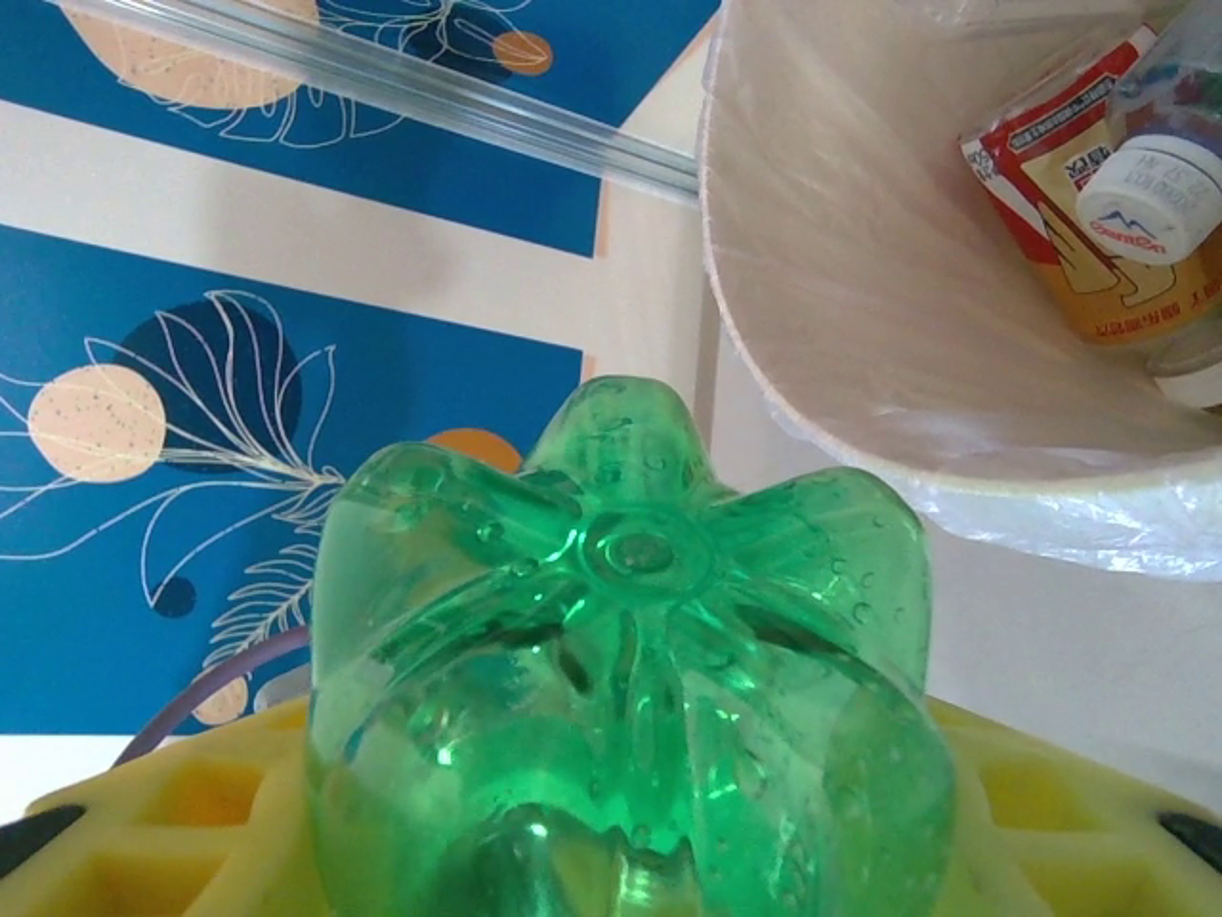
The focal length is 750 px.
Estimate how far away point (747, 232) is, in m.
0.238
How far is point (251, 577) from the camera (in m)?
0.672
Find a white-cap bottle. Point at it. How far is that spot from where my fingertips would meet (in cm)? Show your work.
Where the fingertips would meet: at (618, 726), depth ~ 9.4 cm
White-cap bottle: at (1152, 201), depth ~ 18.8 cm
Forward = object depth - fingertip depth = 18.8 - 9.4 = 9.4 cm
Right of the fingertips ~ 13.6 cm
Down from the fingertips ~ -9.9 cm
Straight-line distance = sqrt(forward**2 + right**2 + down**2) = sqrt(9.4**2 + 13.6**2 + (-9.9)**2) = 19.3 cm
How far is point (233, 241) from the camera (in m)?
0.696
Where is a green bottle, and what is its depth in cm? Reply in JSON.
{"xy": [621, 686], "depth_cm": 6.4}
